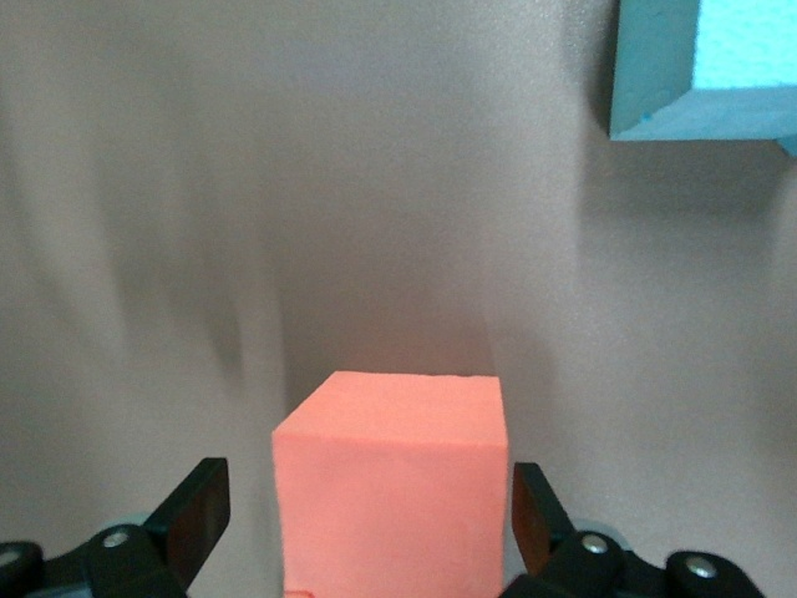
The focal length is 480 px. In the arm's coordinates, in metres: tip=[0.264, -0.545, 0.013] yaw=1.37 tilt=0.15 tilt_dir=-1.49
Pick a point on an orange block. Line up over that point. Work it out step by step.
Orange block: pixel (392, 480)
Going straight down, the gripper lands at: (372, 486)
Gap right in the picture: about 0.014 m
Gap up in the picture: about 0.022 m
Picture right, in the arm's axes = (cos(yaw), sin(yaw)) = (cos(1.37), sin(1.37)) = (0.199, 0.980)
Picture up, in the arm's axes = (-sin(yaw), cos(yaw)) = (-0.980, 0.199)
Move = gap right * picture right + gap up * picture up = 0.014 * (0.199, 0.980) + 0.022 * (-0.980, 0.199) = (-0.019, 0.018) m
Target = tip + move = (0.264, -0.545) + (-0.019, 0.018) = (0.245, -0.527) m
Distance to move = sqrt((-0.019)^2 + 0.018^2) = 0.026 m
Lined up already (within 0.02 m)? 0.026 >= 0.02, so no
